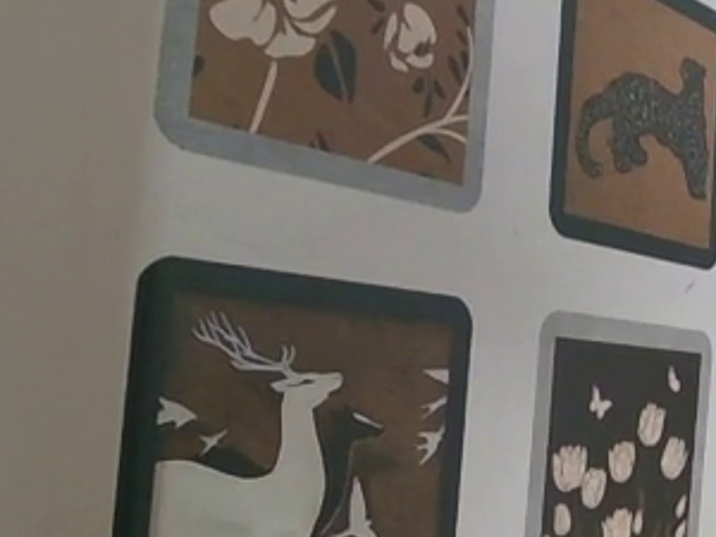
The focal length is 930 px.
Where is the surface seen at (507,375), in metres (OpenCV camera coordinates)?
(0.017, 0.012, 0.106)

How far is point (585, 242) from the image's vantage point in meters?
0.114

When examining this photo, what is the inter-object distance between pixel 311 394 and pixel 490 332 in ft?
0.079

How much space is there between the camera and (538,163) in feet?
0.357

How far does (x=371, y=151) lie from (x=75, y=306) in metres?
0.032

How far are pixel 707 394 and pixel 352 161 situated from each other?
7.0cm

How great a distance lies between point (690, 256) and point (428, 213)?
0.164ft

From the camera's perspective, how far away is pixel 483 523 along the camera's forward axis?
0.341 ft

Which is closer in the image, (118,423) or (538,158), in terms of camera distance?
(118,423)

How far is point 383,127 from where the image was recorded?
9.5 cm

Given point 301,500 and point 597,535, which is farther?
point 597,535

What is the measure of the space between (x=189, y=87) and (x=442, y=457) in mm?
46

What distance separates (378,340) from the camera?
0.311 ft

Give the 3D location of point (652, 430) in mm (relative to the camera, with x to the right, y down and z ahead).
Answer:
(40, 22, 124)

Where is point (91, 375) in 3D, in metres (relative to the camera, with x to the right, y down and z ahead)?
(-0.024, 0.010, 0.086)

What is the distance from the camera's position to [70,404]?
90 millimetres

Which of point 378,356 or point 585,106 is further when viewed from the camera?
point 585,106

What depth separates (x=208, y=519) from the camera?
0.084 m

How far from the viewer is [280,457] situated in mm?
88

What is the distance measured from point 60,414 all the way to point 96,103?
3.0 centimetres

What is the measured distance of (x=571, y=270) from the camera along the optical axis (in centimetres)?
11.2
